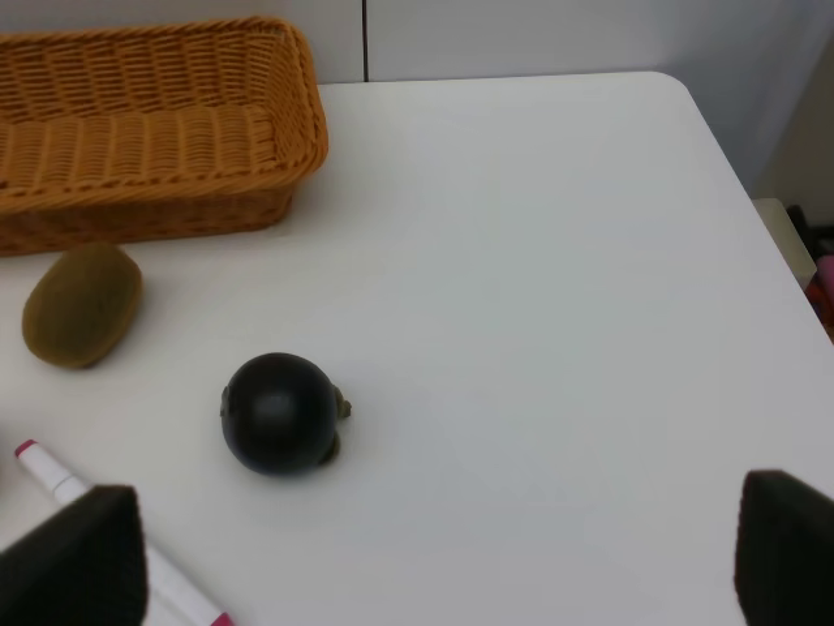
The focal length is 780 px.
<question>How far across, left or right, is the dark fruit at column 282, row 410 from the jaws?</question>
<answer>Probably 70 mm left.</answer>
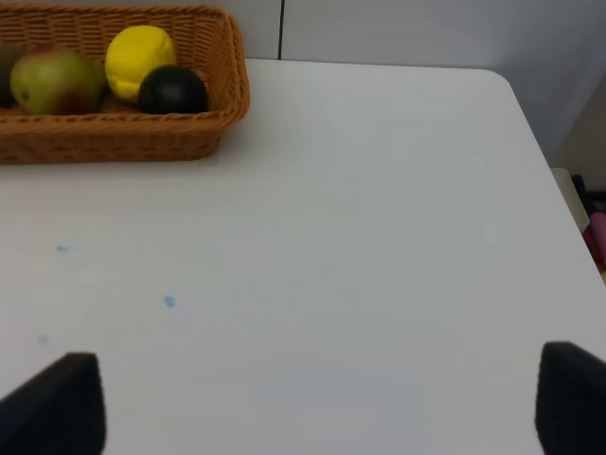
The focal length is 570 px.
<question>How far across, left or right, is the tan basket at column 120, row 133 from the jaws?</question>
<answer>Probably 155 mm left.</answer>
